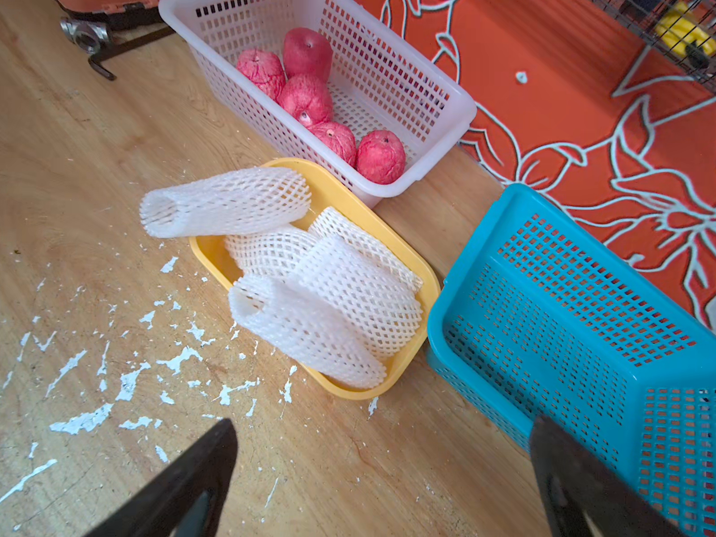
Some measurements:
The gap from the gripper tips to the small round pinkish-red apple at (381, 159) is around 34.5 centimetres.
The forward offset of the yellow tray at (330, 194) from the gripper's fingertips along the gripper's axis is 29.5 centimetres.
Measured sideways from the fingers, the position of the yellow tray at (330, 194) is 6.9 centimetres to the left.
